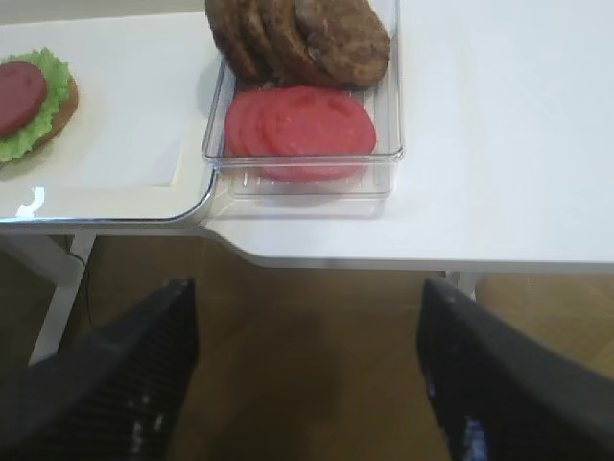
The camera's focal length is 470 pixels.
Query: how much further does the gripper need to advance to be level with the lettuce
[a] 5.0 in [b] 10.3 in
Result: b
Query: Would lining up on the lettuce mean heading right?
[a] Yes [b] No
Result: b
